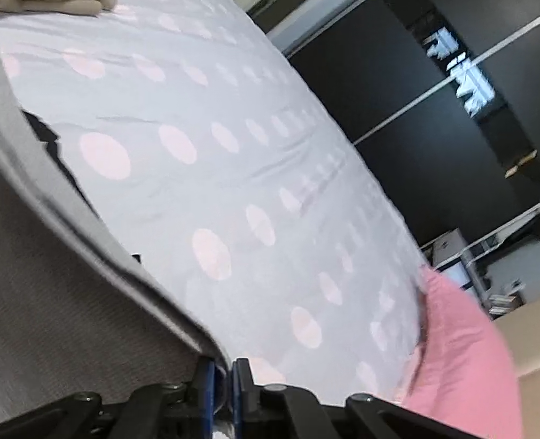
Going straight from the pillow seen at [468, 356] to the dark sliding-door wardrobe seen at [472, 89] covers 5.8 feet.
From the lens, the dark sliding-door wardrobe seen at [472, 89] is about 6.7 feet away.
Looking at the spot at pixel [384, 168] and the spot at pixel [216, 108], what sits nearer the lens is the spot at pixel [216, 108].
From the lens, the pillow seen at [468, 356] is about 2.7 feet away.
